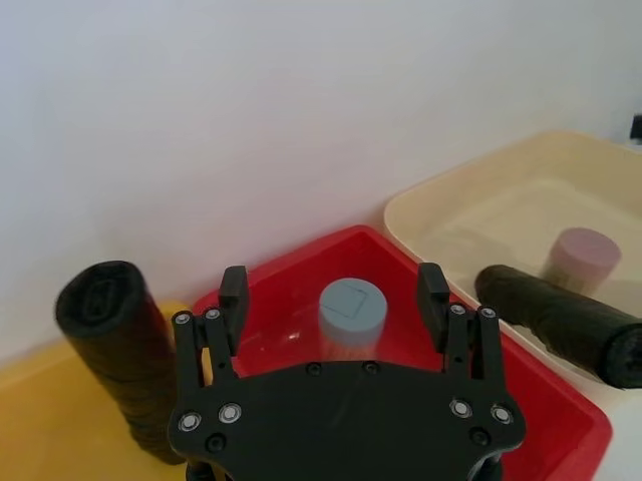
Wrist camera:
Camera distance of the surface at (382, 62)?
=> Depth: 31.7 cm.
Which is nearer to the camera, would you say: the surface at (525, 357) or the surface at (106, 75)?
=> The surface at (106, 75) is closer.
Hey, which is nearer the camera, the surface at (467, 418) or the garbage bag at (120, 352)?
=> The surface at (467, 418) is nearer the lens.
